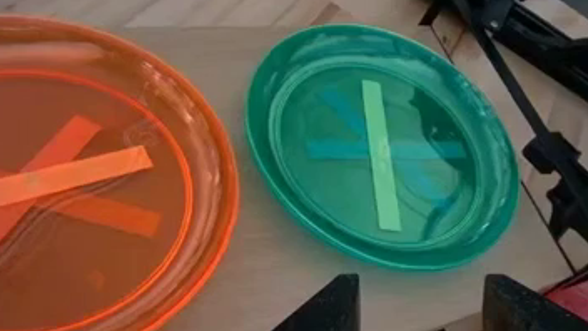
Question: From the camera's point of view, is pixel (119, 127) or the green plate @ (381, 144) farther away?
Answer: Seen from the camera, of the green plate @ (381, 144) and pixel (119, 127) the further one is the green plate @ (381, 144).

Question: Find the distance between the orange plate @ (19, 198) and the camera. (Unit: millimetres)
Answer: From the viewpoint of this photo, the orange plate @ (19, 198) is 229 mm away.

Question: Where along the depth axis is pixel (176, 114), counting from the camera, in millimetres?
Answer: Pixel (176, 114) has a depth from the camera of 263 mm.

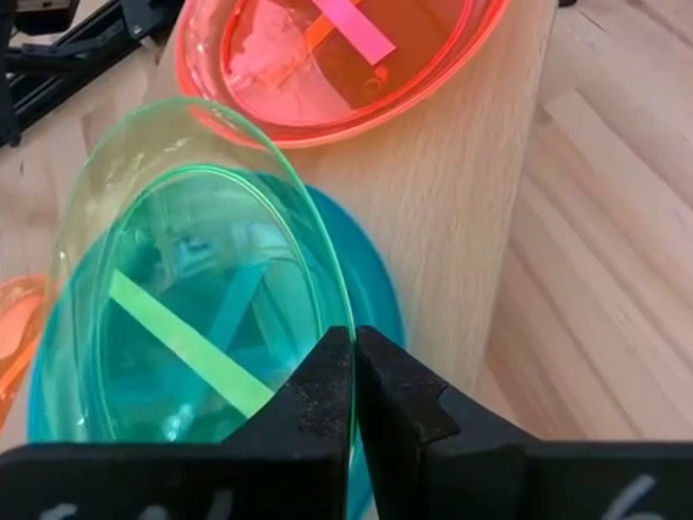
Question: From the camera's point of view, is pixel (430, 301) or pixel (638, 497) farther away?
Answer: Seen from the camera, of pixel (638, 497) and pixel (430, 301) the further one is pixel (430, 301).

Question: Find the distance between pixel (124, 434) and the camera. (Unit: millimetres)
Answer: From the viewpoint of this photo, pixel (124, 434) is 153 mm away.

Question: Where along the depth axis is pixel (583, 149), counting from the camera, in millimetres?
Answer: Pixel (583, 149) has a depth from the camera of 315 mm.

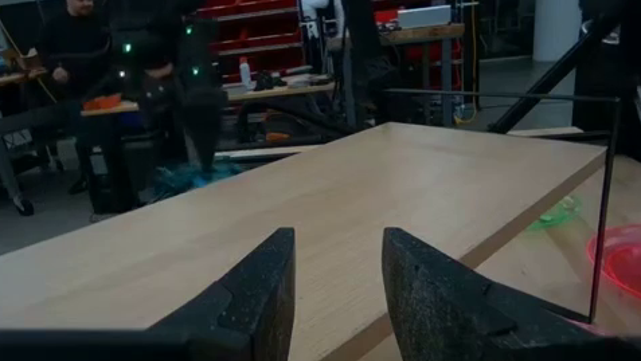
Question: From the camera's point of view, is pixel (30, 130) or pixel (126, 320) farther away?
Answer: Seen from the camera, of pixel (126, 320) and pixel (30, 130) the further one is pixel (30, 130).

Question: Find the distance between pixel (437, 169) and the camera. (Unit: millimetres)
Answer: From the viewpoint of this photo, pixel (437, 169) is 298 mm away.

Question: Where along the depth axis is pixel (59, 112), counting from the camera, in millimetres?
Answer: Pixel (59, 112) has a depth from the camera of 3512 mm.

